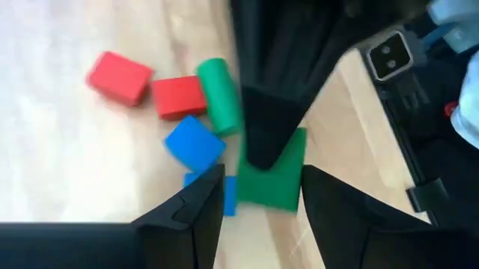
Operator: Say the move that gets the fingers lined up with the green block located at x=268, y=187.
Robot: Right: 0.2 centimetres, then down: 0.5 centimetres.
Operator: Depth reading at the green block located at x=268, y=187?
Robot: 11.1 centimetres.
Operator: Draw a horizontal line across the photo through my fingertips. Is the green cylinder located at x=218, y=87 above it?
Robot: Yes.
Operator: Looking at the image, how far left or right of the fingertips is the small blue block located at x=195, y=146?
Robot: Left: 4.5 centimetres.
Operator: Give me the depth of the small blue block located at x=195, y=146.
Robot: 18.1 centimetres.
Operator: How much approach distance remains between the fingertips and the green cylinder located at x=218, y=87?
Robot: 10.0 centimetres.
